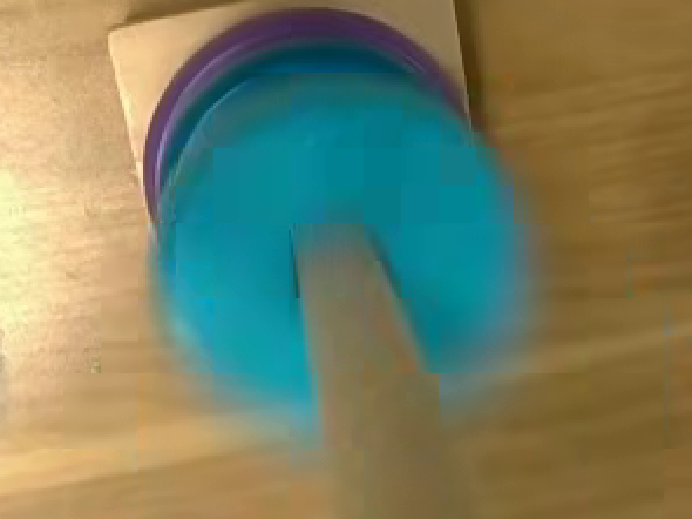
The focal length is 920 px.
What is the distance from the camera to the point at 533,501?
290 millimetres

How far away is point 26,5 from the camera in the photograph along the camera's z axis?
0.227 metres

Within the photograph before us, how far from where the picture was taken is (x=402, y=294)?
178 millimetres

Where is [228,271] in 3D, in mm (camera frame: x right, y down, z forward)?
(-22, 2, 172)

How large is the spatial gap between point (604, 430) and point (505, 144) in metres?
0.095

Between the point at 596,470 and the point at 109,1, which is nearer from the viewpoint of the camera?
the point at 109,1

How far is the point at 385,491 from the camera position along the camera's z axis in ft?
0.288

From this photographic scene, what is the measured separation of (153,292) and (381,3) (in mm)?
102

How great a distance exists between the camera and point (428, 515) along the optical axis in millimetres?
84

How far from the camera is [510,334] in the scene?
27.2 cm

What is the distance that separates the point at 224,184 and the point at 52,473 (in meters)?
0.143

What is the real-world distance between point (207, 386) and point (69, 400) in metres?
0.040

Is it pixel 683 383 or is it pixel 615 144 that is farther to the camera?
pixel 683 383

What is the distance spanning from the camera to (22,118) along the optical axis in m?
0.237

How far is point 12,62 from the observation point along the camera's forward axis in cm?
23.1

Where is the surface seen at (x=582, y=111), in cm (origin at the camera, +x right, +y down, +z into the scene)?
(6.4, -4.0, 25.1)

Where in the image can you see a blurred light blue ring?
(245, 233)

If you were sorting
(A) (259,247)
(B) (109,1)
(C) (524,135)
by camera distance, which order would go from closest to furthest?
(A) (259,247) → (B) (109,1) → (C) (524,135)
